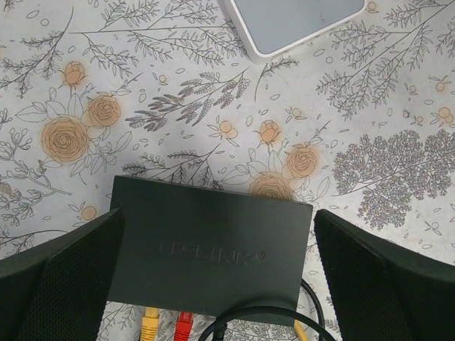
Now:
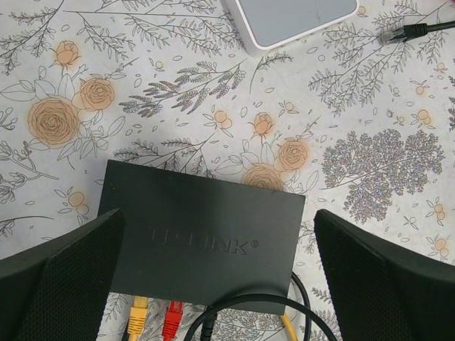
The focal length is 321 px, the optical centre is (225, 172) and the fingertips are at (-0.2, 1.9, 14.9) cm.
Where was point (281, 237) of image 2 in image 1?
[289, 247]
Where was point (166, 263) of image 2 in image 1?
[174, 275]
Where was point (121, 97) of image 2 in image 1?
[127, 113]
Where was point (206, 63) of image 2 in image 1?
[209, 74]
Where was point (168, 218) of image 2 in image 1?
[174, 231]
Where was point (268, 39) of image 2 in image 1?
[269, 46]
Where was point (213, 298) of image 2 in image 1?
[221, 309]
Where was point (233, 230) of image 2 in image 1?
[239, 242]
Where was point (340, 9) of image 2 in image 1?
[346, 8]
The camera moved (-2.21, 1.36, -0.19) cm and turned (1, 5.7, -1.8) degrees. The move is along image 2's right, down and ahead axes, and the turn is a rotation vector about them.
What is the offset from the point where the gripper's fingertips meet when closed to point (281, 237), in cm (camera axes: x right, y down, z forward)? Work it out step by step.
Match in image 1: (289, 247)
Lens distortion: small
Without the rotation = (289, 247) rotated by (-1, -5.7, 1.8) degrees = (254, 253)
Shift in x = 254 - 281 = -27 px
Pixels from centre = 254 - 225 = 29 px
Depth = (focal length × move right - pixels from centre × move ahead) / shift = (321 × (-2.21) - 29 × (-0.19)) / (-27) = (-709.41 - (-5.51)) / (-27) = -703.9 / (-27) = 26.1 cm
Right of the camera = (x - centre x) × depth / focal length = (281 - 225) × 26.1 / 321 = 4.6 cm
Down from the camera = (y - centre y) × depth / focal length = (237 - 172) × 26.1 / 321 = 5.3 cm
Offset = (right, down, depth) - fingertips = (4.6, 5.3, 26.1) - (-0.2, 1.9, 14.9) = (4.8, 3.4, 11.2) cm
Between the fingers? no
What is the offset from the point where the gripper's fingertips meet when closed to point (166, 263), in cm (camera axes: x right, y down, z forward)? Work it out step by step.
Match in image 1: (174, 275)
Lens distortion: small
Without the rotation = (174, 275) rotated by (-1, -5.7, 1.8) degrees = (137, 281)
Shift in x = 137 - 166 = -29 px
Pixels from centre = 137 - 225 = -88 px
Depth = (focal length × move right - pixels from centre × move ahead) / shift = (321 × (-2.21) - (-88) × (-0.19)) / (-29) = (-709.41 - 16.72) / (-29) = -726.13 / (-29) = 25.0 cm
Right of the camera = (x - centre x) × depth / focal length = (166 - 225) × 25.0 / 321 = -4.6 cm
Down from the camera = (y - centre y) × depth / focal length = (263 - 172) × 25.0 / 321 = 7.1 cm
Offset = (right, down, depth) - fingertips = (-4.6, 7.1, 25.0) - (-0.2, 1.9, 14.9) = (-4.4, 5.2, 10.1) cm
Between the fingers? no
